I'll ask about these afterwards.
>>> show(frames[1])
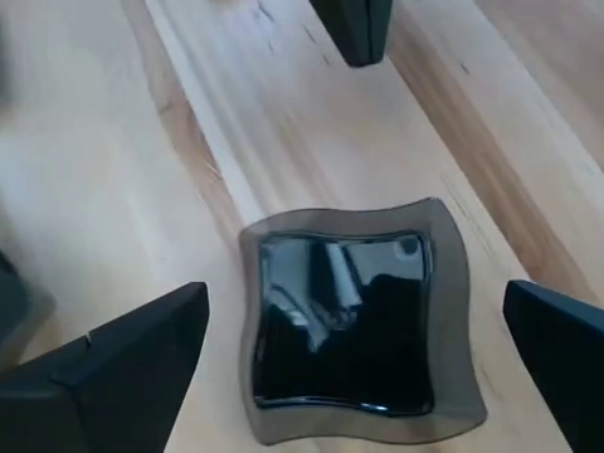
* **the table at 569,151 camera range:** 15 cm
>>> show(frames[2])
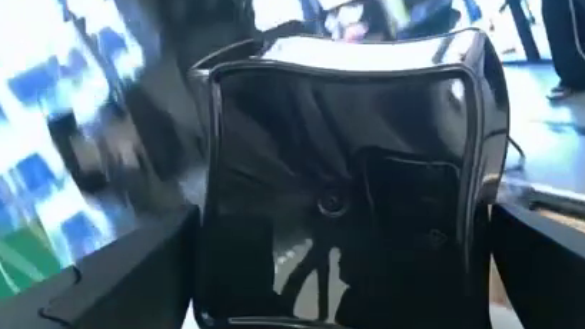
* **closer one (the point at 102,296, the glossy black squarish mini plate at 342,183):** The point at 102,296
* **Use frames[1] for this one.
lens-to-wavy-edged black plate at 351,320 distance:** 14 cm
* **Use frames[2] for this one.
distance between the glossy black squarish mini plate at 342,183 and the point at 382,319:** 3 cm
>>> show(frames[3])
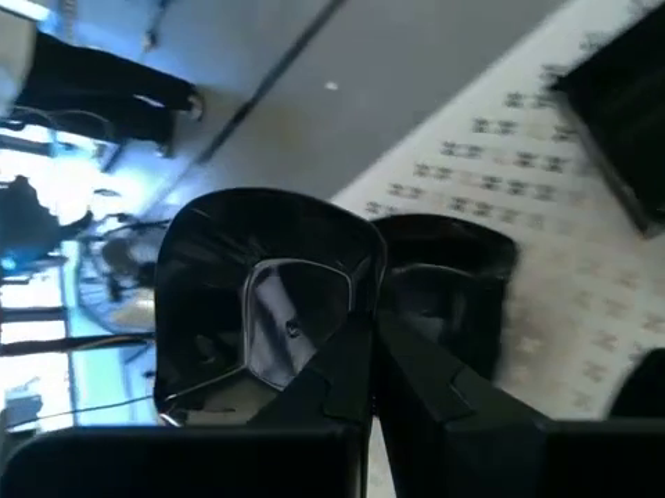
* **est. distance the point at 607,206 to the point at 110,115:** 257 cm
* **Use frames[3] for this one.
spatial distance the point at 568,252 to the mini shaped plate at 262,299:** 11 cm
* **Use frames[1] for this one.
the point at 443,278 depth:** 15 cm
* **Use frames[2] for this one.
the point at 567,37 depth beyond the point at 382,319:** 227 cm
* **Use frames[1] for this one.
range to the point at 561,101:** 15 cm
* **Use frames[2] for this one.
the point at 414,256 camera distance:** 9 cm
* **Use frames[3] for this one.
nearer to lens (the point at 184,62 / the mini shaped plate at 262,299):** The mini shaped plate at 262,299
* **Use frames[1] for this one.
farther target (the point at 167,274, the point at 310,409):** The point at 167,274
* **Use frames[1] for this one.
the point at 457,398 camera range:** 14 cm
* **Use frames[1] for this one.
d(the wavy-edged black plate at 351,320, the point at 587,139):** 11 cm
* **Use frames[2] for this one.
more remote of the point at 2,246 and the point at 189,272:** The point at 2,246
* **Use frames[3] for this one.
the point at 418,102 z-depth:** 143 cm
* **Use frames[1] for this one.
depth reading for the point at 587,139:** 15 cm
